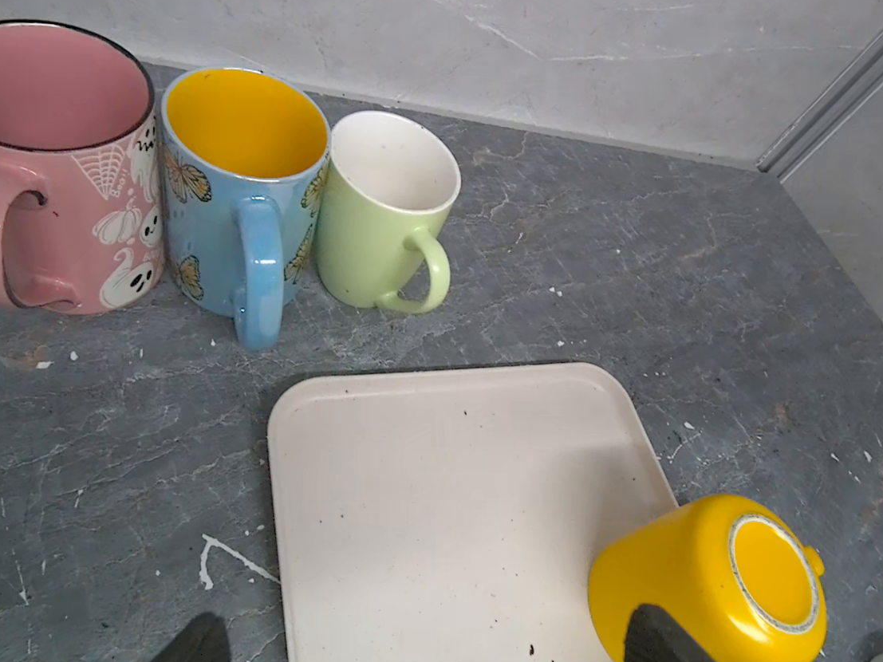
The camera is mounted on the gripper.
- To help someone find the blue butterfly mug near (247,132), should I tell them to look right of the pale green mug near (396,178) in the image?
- No.
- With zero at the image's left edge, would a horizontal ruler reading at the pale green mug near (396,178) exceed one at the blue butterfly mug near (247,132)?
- Yes.
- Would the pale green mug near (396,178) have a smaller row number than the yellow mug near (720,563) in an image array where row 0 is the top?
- Yes.
